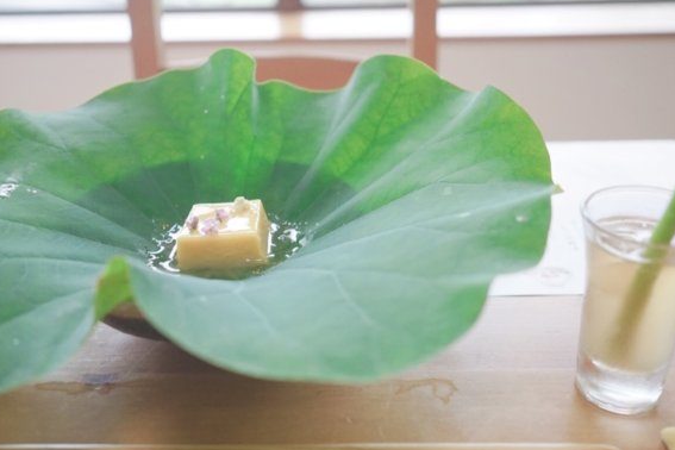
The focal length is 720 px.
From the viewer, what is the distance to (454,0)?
219 cm

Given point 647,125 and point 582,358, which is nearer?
point 582,358

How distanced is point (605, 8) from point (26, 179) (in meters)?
1.97

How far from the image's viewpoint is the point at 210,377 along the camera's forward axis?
59 centimetres

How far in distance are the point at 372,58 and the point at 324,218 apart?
171 millimetres

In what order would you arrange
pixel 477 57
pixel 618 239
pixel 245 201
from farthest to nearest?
pixel 477 57, pixel 245 201, pixel 618 239

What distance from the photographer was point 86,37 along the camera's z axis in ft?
6.48

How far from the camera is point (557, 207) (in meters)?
0.86

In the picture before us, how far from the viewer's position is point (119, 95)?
730mm

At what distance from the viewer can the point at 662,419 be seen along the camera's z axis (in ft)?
1.81

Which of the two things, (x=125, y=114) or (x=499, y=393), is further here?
(x=125, y=114)

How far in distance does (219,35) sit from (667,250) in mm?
1679

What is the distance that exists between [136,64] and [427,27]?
494mm

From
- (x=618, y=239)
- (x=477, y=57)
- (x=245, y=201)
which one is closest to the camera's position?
(x=618, y=239)

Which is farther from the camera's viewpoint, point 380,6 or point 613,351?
point 380,6

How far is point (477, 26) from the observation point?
201 centimetres

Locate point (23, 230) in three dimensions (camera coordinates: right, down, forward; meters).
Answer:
(-0.25, 0.00, 0.58)

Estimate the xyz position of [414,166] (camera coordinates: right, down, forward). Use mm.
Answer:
(67, -51, 624)

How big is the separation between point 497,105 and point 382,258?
202 millimetres

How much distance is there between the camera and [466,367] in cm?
60

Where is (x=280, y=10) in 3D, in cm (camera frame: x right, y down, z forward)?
(-18, -66, 218)

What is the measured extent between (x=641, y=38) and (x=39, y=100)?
1667 millimetres

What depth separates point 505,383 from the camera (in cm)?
58
